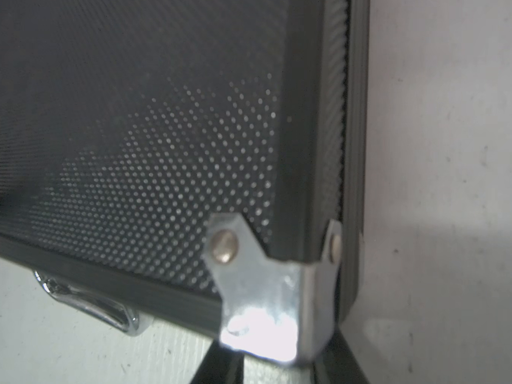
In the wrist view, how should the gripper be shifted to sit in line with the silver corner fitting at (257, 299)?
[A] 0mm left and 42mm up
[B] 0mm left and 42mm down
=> A
